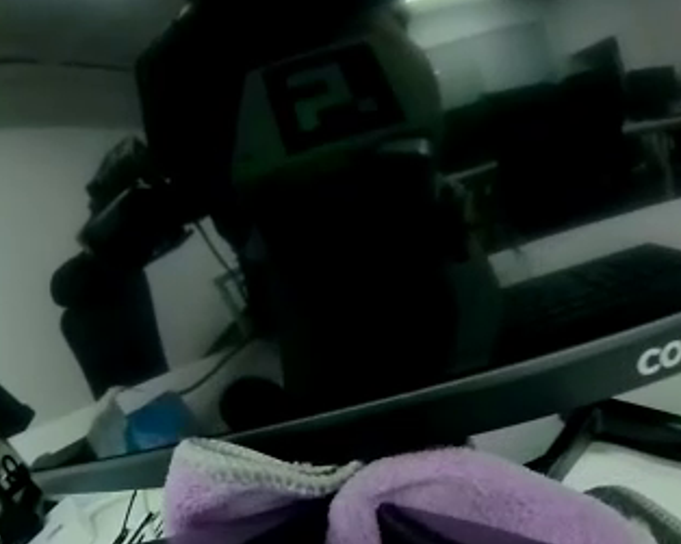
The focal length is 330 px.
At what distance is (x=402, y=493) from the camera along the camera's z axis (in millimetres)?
86

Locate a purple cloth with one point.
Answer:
(458, 490)

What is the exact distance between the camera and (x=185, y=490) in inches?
3.12

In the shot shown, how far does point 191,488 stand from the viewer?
7.9 cm

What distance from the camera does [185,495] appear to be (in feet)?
0.26

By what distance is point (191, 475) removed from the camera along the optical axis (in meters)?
0.08

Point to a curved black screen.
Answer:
(523, 176)
